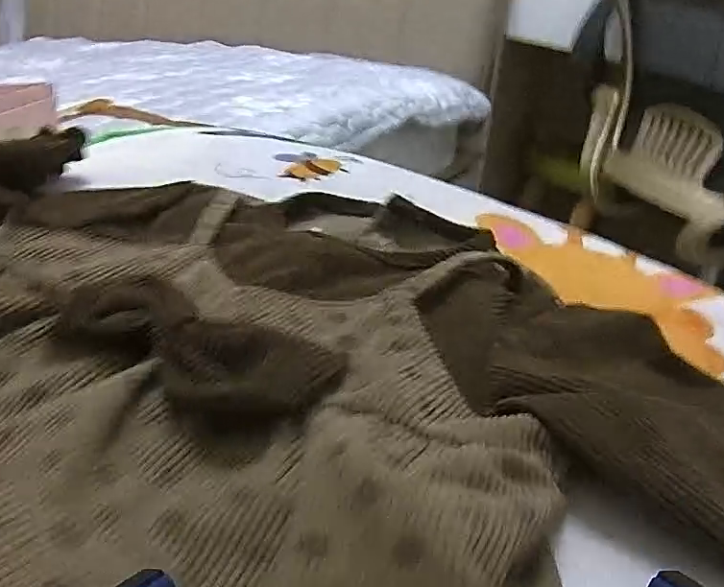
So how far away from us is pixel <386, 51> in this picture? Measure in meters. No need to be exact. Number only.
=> 1.54
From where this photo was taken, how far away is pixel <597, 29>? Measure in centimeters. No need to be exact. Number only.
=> 135
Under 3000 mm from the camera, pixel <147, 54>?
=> Yep.
